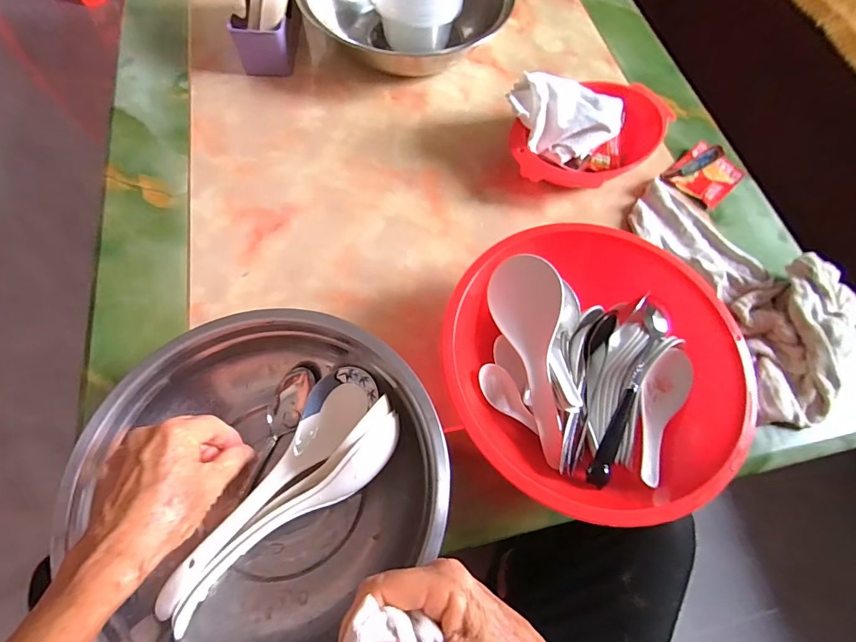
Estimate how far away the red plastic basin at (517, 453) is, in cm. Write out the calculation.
Endpoints: (442, 370), (754, 372)
True span ≈ 27.4 cm
Span in pixels = √((754 − 442)² + (372 − 370)²) = 312 px
Focal length ≈ 420 px
Distance = focal length × true span / span in pixels = 420 × 27.4 / 312 = 36.9 cm
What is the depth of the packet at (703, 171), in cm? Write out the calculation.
Endpoints: (720, 146), (678, 190)
True span ≈ 7.6 cm
Span in pixels = √((720 − 678)² + (190 − 146)²) = 61 px
Distance = focal length × true span / span in pixels = 420 × 7.6 / 61 = 52.3 cm
